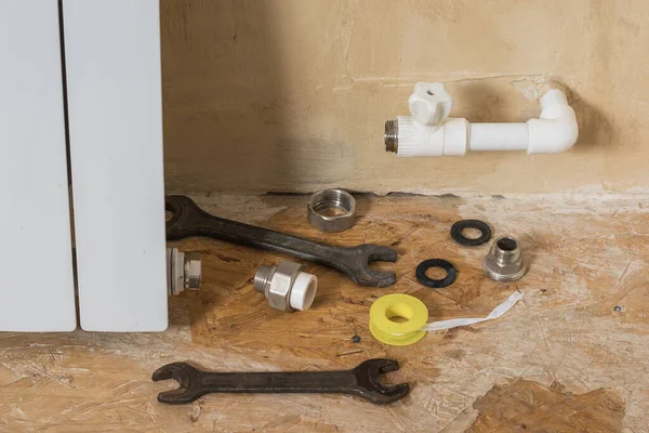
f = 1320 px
width across the yellow ptfe tape roll = 5cm
the black rubber washer at (436, 281) span across = 4cm
width of the chrome coupling nut at (286, 286) = 5cm
the white plastic compression fitting length estimate = 19cm
